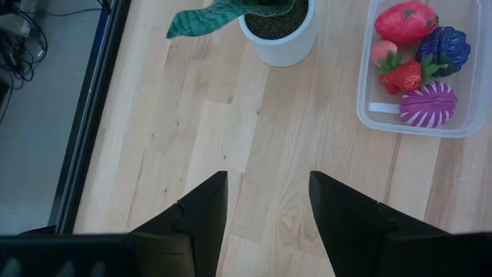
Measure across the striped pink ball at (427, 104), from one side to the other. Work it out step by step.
Real span ≈ 4.8 cm
Edges: (422, 88), (436, 127)
Span in the image = √((436 - 422)² + (127 - 88)²) = 41 px
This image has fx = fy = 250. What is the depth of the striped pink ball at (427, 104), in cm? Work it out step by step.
Depth = focal length × real span / span in the image = 250 × 4.8 / 41 = 29.3 cm
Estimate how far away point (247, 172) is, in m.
0.373
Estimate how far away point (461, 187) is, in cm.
29.3
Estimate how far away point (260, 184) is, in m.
0.365
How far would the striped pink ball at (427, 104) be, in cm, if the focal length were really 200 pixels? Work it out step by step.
Depth = focal length × real span / span in the image = 200 × 4.8 / 41 = 23.4 cm
